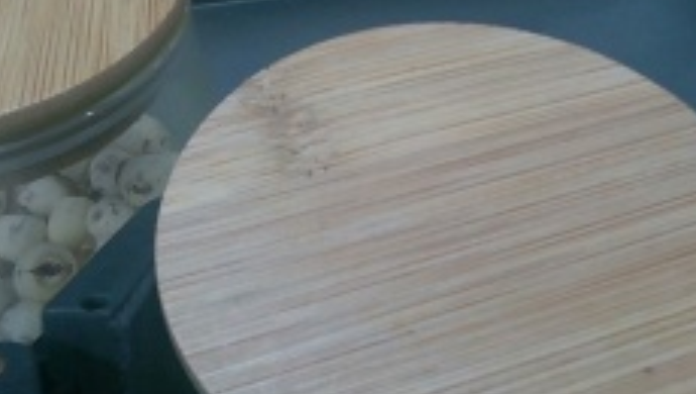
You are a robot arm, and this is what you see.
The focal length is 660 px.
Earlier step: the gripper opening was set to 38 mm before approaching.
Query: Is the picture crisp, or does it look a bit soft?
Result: The picture looks a bit soft and blurry, with fine detail smeared.
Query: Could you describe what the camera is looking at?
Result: A large round wooden lid with straight grain fills much of the view. At the left is part of a clear jar with another wooden lid, holding small pale round pieces. Dark blue-green surfaces show behind and between them.
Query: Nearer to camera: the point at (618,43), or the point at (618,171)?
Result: The point at (618,171).
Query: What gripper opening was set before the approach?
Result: The gripper opening was set to 38 mm.
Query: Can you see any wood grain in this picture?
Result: Yes, straight lines of wood grain are clearly visible.
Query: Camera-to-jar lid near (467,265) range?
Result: 5.8cm.
